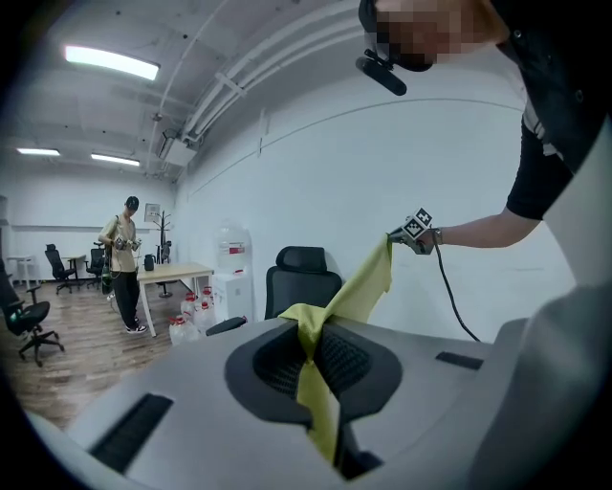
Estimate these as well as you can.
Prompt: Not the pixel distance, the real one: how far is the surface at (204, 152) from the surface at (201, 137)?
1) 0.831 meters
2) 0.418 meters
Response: 2) 0.418 meters

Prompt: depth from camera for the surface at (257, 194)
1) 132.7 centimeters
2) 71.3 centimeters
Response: 1) 132.7 centimeters

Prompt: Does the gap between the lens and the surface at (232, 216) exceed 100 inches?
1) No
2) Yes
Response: 1) No

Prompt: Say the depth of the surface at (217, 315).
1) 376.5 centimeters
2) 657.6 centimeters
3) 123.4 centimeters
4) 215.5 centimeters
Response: 3) 123.4 centimeters

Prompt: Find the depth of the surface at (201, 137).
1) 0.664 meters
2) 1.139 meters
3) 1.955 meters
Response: 3) 1.955 meters

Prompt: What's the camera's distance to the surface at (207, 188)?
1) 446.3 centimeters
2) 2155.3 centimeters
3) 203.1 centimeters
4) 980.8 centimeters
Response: 3) 203.1 centimeters

